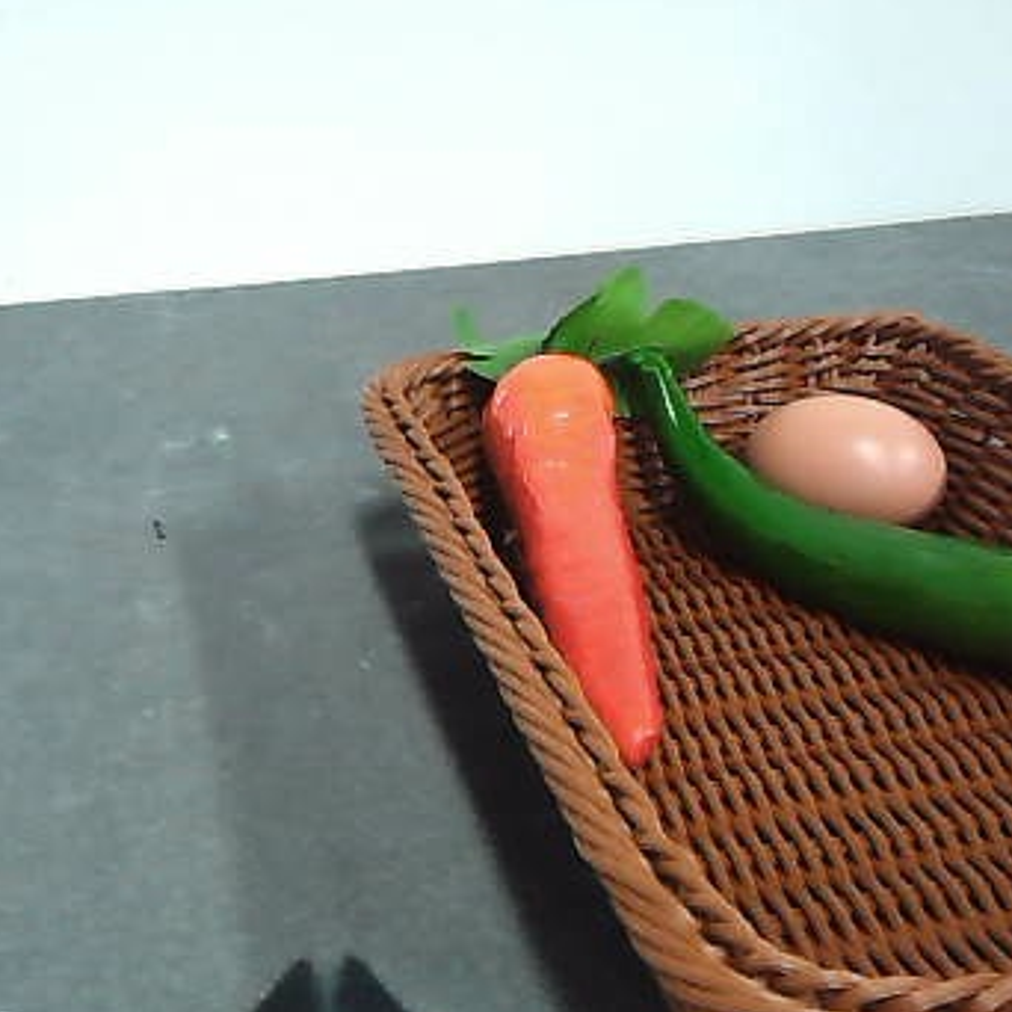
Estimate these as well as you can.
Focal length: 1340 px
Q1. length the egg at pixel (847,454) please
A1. It's about 57 millimetres long.

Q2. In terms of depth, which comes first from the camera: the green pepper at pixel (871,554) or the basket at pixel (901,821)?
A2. Should be the basket.

